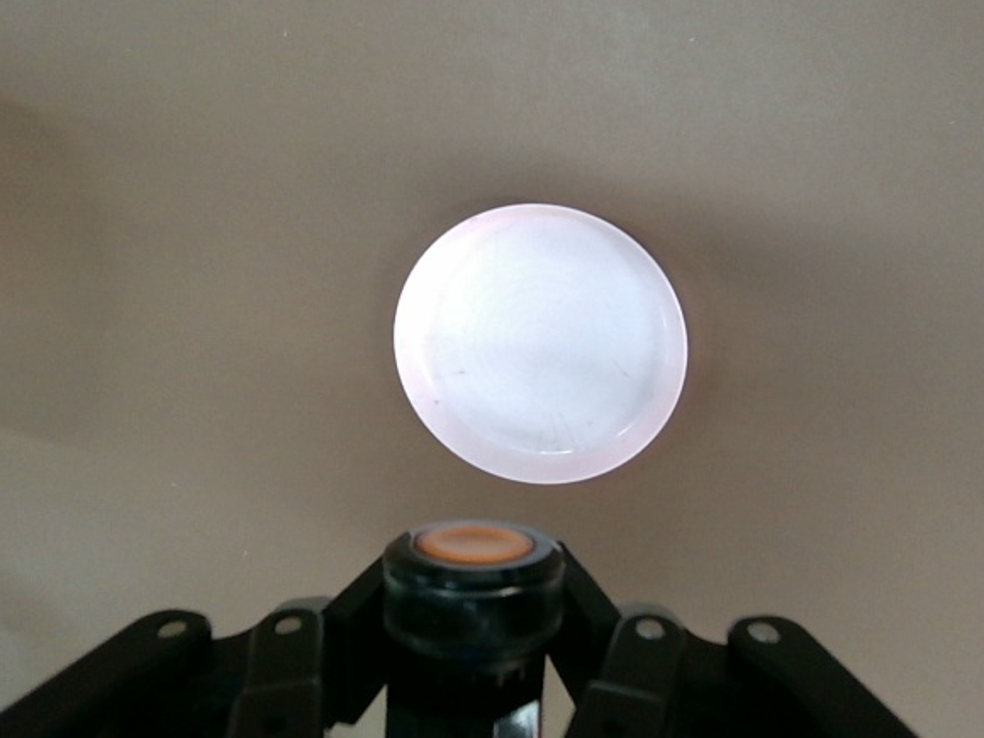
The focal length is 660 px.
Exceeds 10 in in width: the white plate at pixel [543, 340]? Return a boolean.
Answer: false
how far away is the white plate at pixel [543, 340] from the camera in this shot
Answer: 16.8 in
